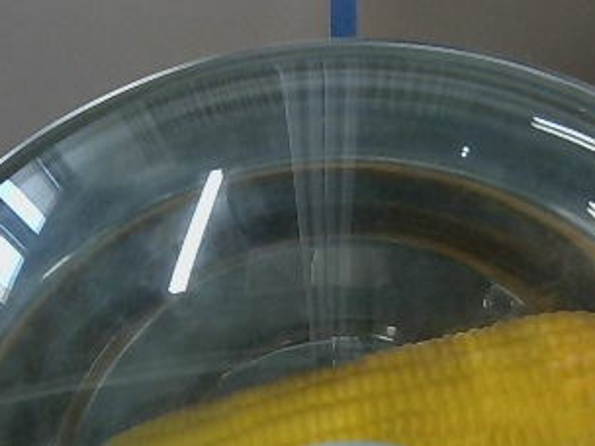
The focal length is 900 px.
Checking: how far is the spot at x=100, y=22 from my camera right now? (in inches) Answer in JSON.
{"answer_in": 14.2}
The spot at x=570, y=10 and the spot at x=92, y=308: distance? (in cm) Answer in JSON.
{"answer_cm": 21.5}
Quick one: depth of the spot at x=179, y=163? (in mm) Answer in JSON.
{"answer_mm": 234}
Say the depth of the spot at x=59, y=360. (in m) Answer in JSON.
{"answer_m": 0.242}
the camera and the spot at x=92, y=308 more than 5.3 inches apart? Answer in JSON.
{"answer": true}
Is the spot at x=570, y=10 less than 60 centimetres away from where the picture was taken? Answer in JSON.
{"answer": true}
